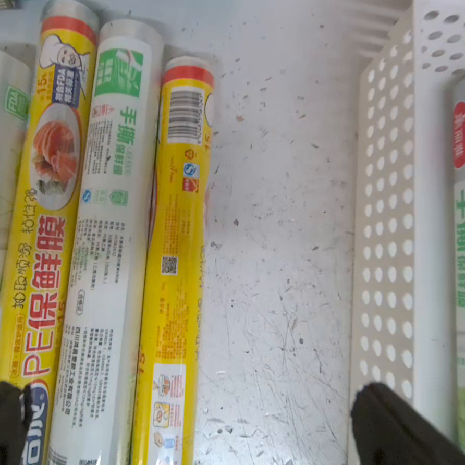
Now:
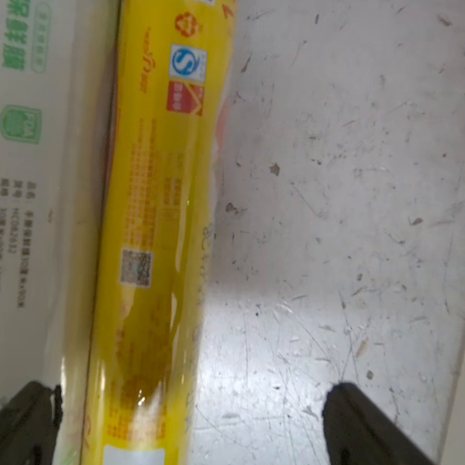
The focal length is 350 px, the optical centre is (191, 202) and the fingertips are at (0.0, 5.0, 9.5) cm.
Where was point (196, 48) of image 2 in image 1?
[194, 163]
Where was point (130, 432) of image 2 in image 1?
[168, 353]
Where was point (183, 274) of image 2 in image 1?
[192, 269]
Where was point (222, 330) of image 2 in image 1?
[213, 316]
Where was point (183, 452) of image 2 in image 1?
[195, 374]
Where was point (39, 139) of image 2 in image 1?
[126, 204]
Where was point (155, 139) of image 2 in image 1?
[177, 203]
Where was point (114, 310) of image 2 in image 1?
[158, 288]
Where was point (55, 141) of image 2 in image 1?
[133, 205]
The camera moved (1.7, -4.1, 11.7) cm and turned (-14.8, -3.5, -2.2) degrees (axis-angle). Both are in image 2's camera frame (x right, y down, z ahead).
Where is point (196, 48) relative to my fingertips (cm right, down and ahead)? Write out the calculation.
Match in image 1: (194, 163)
Lens distortion: small
Without the rotation = (194, 163) rotated by (14.8, 3.5, 2.2) degrees = (220, 67)
Parallax in x = 220 - 196 = 24 px
Pixels from centre = 220 - 191 = 29 px
Depth = (focal length * move right - pixels from centre * move ahead) / parallax = (350 * 1.7 - 29 * 11.7) / 24 = (595 - 339.3) / 24 = 255.7 / 24 = 10.7 cm
Right of the camera ~ 0.2 cm
Down from the camera ~ -4.4 cm
From the fingertips = (right, down, depth) - fingertips = (0.2, -4.4, 10.7) - (0.0, 5.0, 9.5) = (0.2, -9.4, 1.2) cm
Would closing now pinch that exact spot? no
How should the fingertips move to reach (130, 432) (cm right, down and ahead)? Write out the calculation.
Match in image 1: (168, 353)
Lens distortion: small
Without the rotation = (168, 353) rotated by (14.8, 3.5, 2.2) degrees = (187, 254)
Parallax in y = 254 - 432 = -178 px
Pixels from centre = 254 - 202 = 52 px
Depth = (focal length * move down - pixels from centre * move ahead) / parallax = (350 * (-4.1) - 52 * 11.7) / (-178) = (-1435 - 608.4) / (-178) = -2043.4 / (-178) = 11.5 cm
Right of the camera ~ -2.0 cm
Down from the camera ~ 7.1 cm
From the fingertips = (right, down, depth) - fingertips = (-2.0, 7.1, 11.5) - (0.0, 5.0, 9.5) = (-2.0, 2.1, 2.0) cm
Would closing now pinch that exact spot? no
